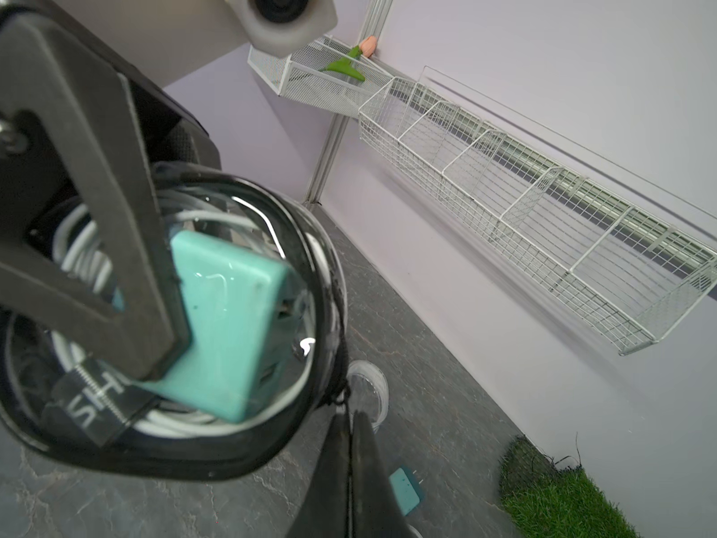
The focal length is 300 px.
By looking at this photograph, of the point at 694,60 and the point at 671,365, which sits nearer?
the point at 694,60

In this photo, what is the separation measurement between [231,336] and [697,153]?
60.5 centimetres

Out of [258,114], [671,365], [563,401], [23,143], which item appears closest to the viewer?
[23,143]

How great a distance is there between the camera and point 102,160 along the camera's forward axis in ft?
0.188

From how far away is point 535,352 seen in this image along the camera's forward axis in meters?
0.585

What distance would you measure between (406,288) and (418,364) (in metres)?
0.200

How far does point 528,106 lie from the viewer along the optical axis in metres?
0.533

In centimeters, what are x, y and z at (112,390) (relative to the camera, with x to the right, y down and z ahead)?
(-5.7, 2.6, 6.7)

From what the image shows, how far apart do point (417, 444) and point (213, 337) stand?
502 mm

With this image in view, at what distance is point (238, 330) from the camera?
0.065 m

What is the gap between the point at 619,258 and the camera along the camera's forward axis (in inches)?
19.08

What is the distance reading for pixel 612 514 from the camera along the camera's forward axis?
0.494 metres

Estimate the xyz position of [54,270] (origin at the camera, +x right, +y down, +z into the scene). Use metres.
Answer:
(-0.069, 0.000, 0.065)

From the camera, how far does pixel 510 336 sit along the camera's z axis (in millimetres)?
614

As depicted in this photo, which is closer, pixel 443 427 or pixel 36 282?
pixel 36 282

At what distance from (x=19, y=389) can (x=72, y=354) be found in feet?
0.040

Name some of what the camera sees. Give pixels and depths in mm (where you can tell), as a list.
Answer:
- teal adapter (225, 326): 66 mm
- coiled white cable (174, 424)

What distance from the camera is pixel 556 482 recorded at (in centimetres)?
50.6
